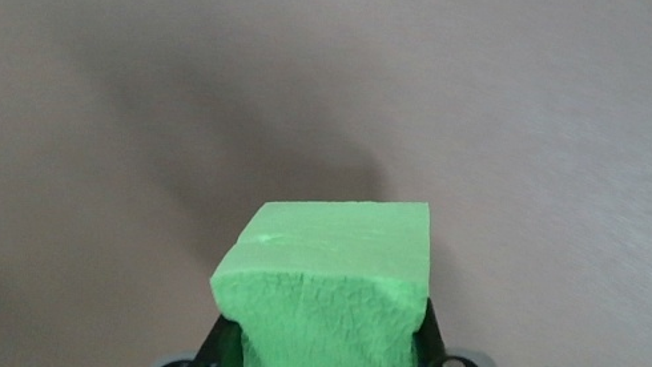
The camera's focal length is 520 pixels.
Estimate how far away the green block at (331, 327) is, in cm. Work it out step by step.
Real span ≈ 4.7 cm
Opposite edges: (242, 327), (418, 327)
Span in pixels = 418 - 242 = 176 px
Distance = focal length · real span / span in pixels = 520 · 4.7 / 176 = 13.9 cm
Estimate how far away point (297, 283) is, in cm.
13.5
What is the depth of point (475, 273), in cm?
22.6
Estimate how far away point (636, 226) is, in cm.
21.7
